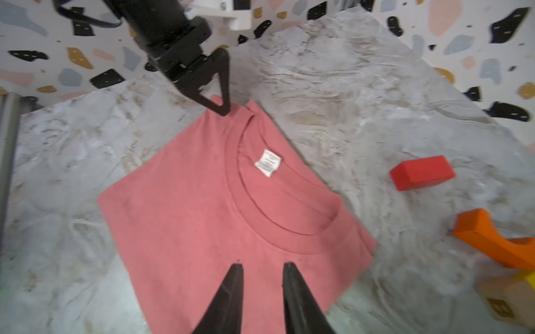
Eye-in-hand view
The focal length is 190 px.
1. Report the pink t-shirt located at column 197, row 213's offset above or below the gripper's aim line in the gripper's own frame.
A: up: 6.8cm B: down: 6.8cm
B
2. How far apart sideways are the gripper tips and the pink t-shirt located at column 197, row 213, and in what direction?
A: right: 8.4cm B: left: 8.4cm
B
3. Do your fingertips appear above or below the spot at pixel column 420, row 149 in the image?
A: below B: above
A
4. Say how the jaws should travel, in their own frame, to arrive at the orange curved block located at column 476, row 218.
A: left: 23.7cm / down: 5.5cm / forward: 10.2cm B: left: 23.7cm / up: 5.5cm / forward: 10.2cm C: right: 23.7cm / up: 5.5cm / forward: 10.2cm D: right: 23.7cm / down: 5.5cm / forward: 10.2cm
D
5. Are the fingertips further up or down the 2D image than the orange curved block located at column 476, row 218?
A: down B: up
A
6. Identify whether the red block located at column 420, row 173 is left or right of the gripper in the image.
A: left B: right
B
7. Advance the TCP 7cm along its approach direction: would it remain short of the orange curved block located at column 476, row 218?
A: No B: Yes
B
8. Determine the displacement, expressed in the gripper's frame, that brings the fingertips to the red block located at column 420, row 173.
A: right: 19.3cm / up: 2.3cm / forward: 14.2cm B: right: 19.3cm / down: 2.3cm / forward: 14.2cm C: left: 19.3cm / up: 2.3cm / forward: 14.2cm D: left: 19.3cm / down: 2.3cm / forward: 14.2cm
B
